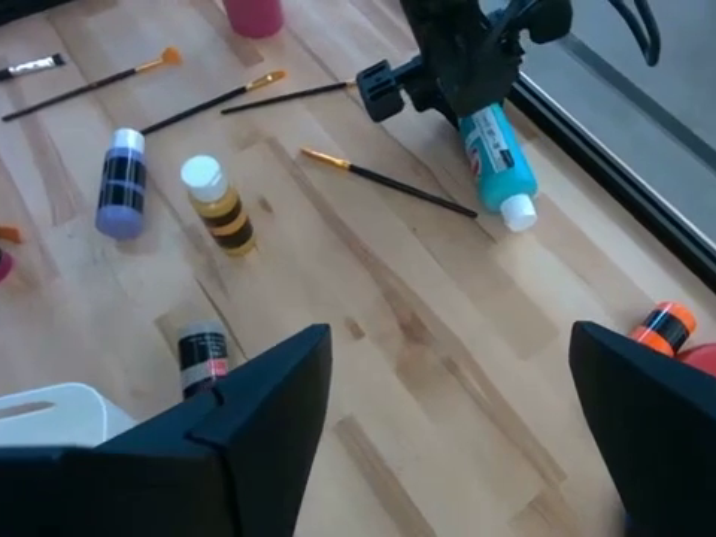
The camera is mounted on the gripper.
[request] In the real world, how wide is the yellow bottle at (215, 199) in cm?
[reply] ~3.3 centimeters
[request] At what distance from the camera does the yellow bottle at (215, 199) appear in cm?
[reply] ~35.0 centimeters
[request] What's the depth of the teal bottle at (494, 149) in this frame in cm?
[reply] ~42.8 centimeters
